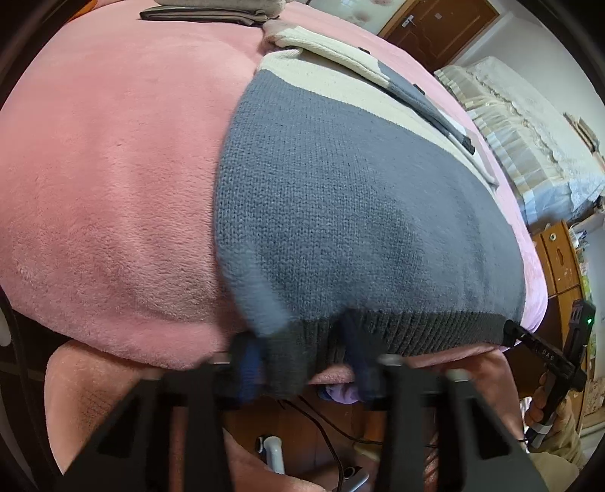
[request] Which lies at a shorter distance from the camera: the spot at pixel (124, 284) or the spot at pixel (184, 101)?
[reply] The spot at pixel (124, 284) is nearer.
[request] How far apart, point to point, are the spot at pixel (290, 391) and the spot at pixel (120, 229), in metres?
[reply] Just about 0.104 m.
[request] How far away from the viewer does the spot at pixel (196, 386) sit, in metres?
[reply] 0.061 m, roughly.
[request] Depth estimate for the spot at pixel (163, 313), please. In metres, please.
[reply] The camera is 0.083 m from the spot at pixel (163, 313).
